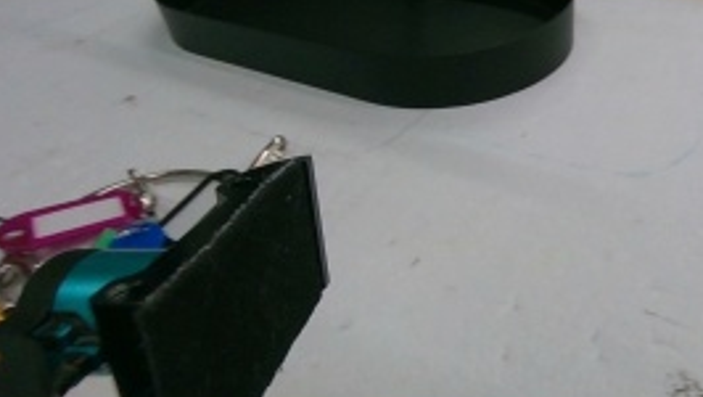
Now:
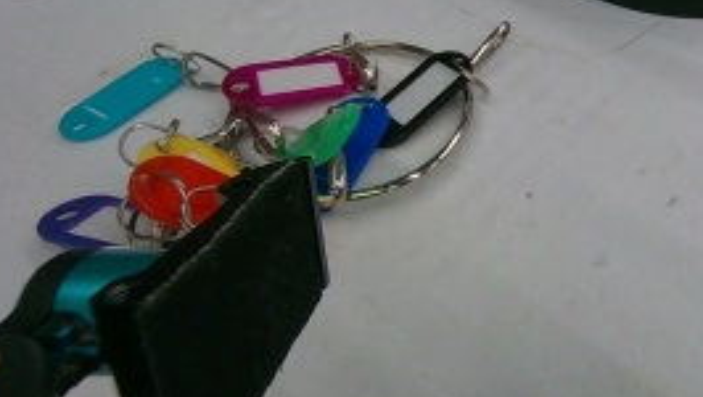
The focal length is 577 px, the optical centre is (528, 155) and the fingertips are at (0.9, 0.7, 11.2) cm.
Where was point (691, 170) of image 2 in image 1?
[433, 233]
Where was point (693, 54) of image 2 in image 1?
[450, 136]
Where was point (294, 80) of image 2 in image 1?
[73, 219]
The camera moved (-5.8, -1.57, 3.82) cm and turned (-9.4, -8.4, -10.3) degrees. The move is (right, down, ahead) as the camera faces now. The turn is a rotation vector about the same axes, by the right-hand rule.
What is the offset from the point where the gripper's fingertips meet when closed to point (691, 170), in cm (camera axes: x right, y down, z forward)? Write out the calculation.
In image 1: (433, 233)
Lens distortion: small
With the camera's turn undone = (433, 233) rotated by (9.4, 8.4, 10.3) degrees = (515, 127)
Shift in x = 515 − 691 = -176 px
Pixels from centre = 515 − 528 = -13 px
Depth = (focal length × move right − pixels from centre × move ahead) ÷ shift = (577 × (-5.8) − (-13) × 3.82) ÷ (-176) = (-3346.6 − (-49.66)) ÷ (-176) = -3296.94 ÷ (-176) = 18.7 cm
Right of the camera = (x − centre x) × depth ÷ focal length = (691 − 528) × 18.7 ÷ 577 = 5.3 cm
Down from the camera = (y − centre y) × depth ÷ focal length = (170 − 155) × 18.7 ÷ 577 = 0.5 cm
From the fingertips = (right, down, depth) − fingertips = (5.3, 0.5, 18.7) − (0.9, 0.7, 11.2) = (4.4, -0.2, 7.5) cm
Is that point where the fingertips would close? no
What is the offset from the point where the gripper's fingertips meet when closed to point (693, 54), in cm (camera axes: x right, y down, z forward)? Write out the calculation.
In image 1: (450, 136)
Lens distortion: small
With the camera's turn undone = (450, 136) rotated by (9.4, 8.4, 10.3) degrees = (547, 34)
Shift in x = 547 − 693 = -146 px
Pixels from centre = 547 − 528 = 19 px
Depth = (focal length × move right − pixels from centre × move ahead) ÷ shift = (577 × (-5.8) − 19 × 3.82) ÷ (-146) = (-3346.6 − 72.58) ÷ (-146) = -3419.18 ÷ (-146) = 23.4 cm
Right of the camera = (x − centre x) × depth ÷ focal length = (693 − 528) × 23.4 ÷ 577 = 6.7 cm
Down from the camera = (y − centre y) × depth ÷ focal length = (54 − 155) × 23.4 ÷ 577 = -4.1 cm
From the fingertips = (right, down, depth) − fingertips = (6.7, -4.1, 23.4) − (0.9, 0.7, 11.2) = (5.8, -4.8, 12.2) cm
Is that point where the fingertips would close? no
